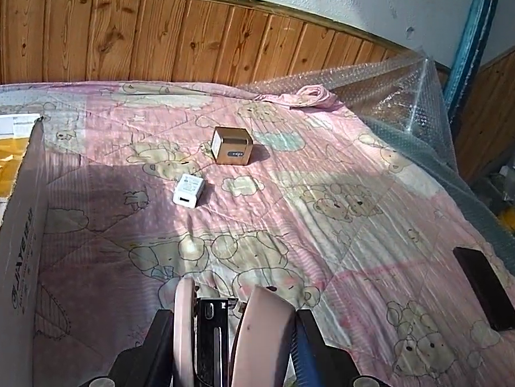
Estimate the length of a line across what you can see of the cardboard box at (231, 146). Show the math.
Physical span ≈ 5.8 cm
Opposite edges: (230, 164), (233, 127)
Span in the image = √((233 − 230)² + (164 − 127)²) = 37 px
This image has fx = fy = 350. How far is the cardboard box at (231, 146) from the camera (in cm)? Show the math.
Distance from the camera = focal length × physical span ÷ span in the image = 350 × 5.8 ÷ 37 = 54.9 cm
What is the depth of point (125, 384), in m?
0.079
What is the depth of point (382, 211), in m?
0.567
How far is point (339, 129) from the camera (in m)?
0.766
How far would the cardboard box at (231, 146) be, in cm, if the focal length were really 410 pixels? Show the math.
Distance from the camera = focal length × physical span ÷ span in the image = 410 × 5.8 ÷ 37 = 64.3 cm
